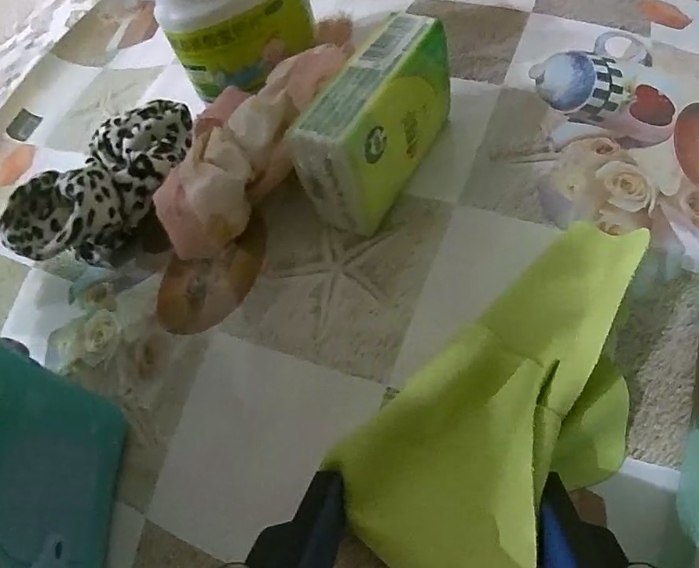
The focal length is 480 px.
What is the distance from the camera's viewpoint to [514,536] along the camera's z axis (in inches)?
3.62

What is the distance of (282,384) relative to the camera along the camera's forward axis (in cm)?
14.5

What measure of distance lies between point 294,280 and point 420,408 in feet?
0.222

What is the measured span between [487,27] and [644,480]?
8.15 inches

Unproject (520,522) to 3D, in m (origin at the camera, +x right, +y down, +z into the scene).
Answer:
(0.037, 0.052, 0.092)

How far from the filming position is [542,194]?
15.5cm

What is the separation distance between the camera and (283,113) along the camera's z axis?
14.6 cm

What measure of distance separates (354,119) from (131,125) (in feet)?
0.383

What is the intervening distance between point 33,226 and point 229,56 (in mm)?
96

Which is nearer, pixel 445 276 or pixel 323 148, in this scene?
pixel 323 148

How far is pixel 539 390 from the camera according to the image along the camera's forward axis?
103 mm

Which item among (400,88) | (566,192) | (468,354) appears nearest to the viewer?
(468,354)

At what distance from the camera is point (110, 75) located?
263 millimetres

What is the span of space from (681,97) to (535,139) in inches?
3.10

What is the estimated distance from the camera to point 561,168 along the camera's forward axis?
0.159 metres

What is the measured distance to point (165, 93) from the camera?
0.235 meters

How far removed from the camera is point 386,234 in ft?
0.528

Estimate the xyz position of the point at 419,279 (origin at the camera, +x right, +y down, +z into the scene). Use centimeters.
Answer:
(2.2, -0.2, 15.1)

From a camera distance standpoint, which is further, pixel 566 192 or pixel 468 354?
pixel 566 192

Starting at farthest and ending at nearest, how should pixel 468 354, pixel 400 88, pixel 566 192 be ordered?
pixel 566 192, pixel 400 88, pixel 468 354

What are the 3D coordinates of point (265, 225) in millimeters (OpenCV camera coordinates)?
(-31, -22, 174)

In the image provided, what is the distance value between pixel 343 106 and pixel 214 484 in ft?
0.381
